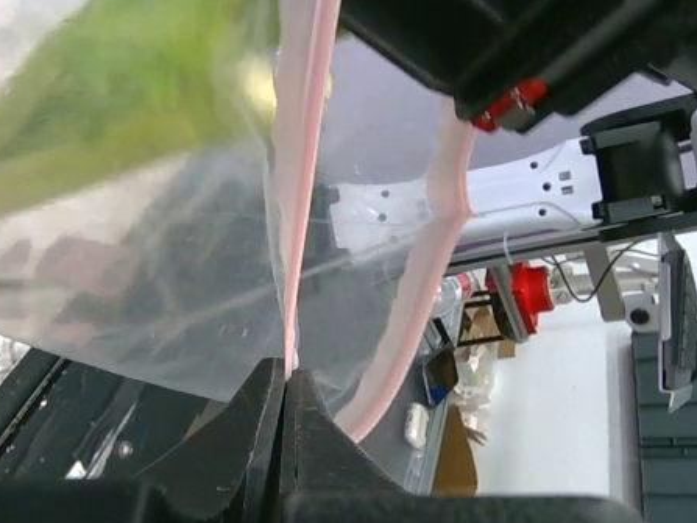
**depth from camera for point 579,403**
Close to 2.493 m.

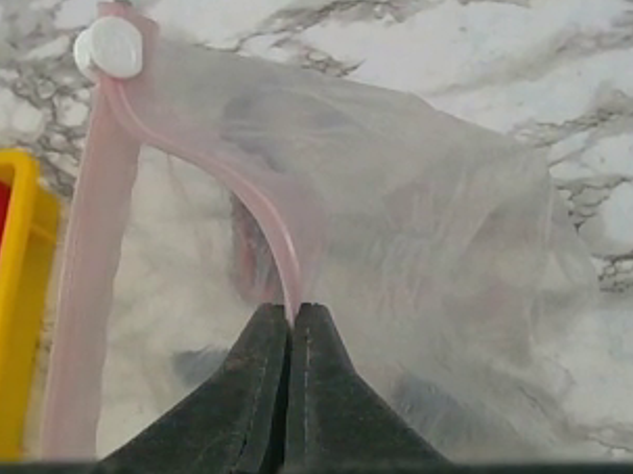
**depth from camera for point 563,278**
Close to 0.482 m.

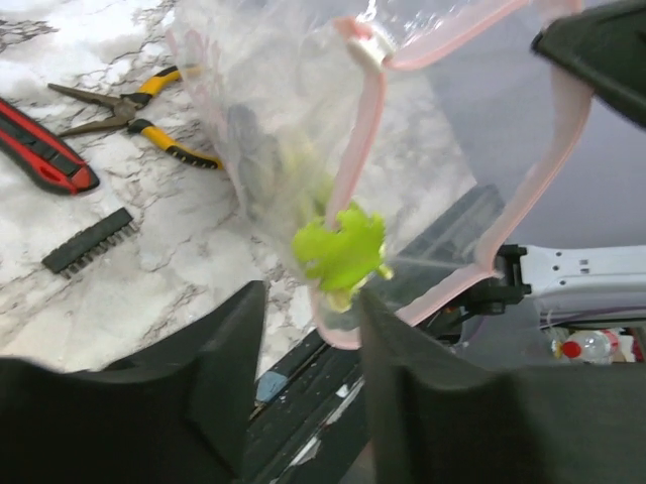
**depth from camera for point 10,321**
Close to 0.291 m.

